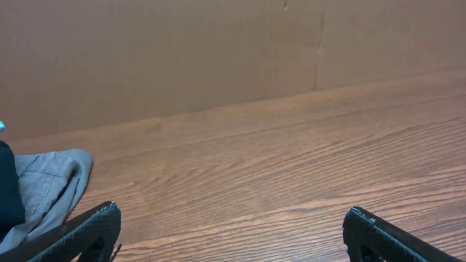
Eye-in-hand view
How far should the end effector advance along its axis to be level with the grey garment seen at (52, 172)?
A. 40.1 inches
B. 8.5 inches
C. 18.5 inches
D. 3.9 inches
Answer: B
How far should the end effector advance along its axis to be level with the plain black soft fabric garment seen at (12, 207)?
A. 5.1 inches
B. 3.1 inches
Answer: A
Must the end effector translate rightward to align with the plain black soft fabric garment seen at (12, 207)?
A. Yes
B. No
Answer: B
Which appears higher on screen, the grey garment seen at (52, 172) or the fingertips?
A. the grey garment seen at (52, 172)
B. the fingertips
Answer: A
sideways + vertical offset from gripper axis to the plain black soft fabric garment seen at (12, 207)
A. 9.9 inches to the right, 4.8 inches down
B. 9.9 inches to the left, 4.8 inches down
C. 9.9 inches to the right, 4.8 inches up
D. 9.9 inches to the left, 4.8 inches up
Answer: B
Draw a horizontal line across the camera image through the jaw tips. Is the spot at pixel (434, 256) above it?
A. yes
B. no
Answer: B
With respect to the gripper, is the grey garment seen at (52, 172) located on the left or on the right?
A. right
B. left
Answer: B
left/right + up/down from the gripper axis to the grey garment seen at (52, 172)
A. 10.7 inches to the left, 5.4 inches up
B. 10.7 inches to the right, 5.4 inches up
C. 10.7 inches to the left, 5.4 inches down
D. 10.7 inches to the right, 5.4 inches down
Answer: C
